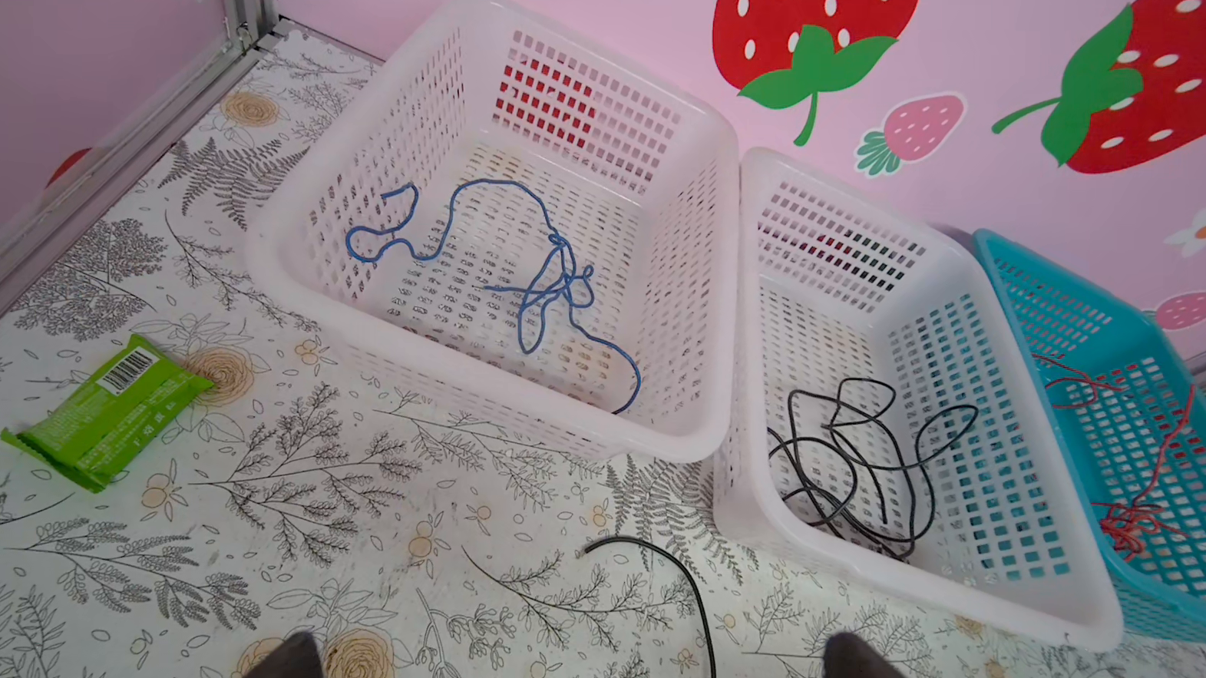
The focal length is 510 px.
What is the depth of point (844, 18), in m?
0.460
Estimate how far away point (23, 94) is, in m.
0.332
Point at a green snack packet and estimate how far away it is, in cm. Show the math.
Location: (109, 409)
Edge pixels: (82, 385), (142, 448)
Apparent size = √((142 - 82)² + (448 - 385)²) = 87 px
True size ≈ 4.4 cm
Distance = focal length × true size / apparent size = 510 × 4.4 / 87 = 25.8 cm
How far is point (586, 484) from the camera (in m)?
0.358
